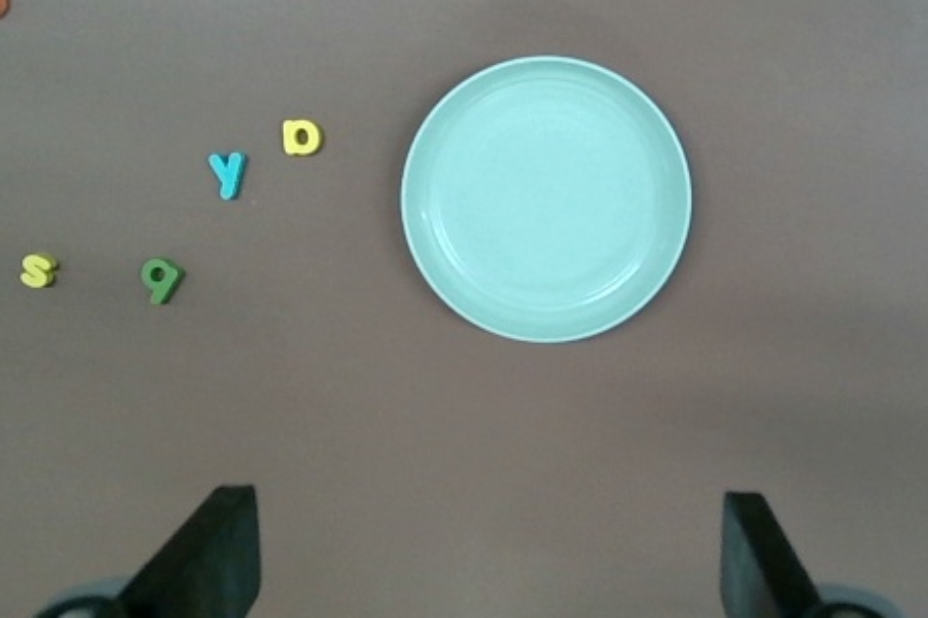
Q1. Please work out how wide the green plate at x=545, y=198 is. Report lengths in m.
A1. The span of the green plate at x=545, y=198 from edge to edge is 0.200 m.

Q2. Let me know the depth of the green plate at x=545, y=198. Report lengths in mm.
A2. The estimated depth of the green plate at x=545, y=198 from the camera is 560 mm.

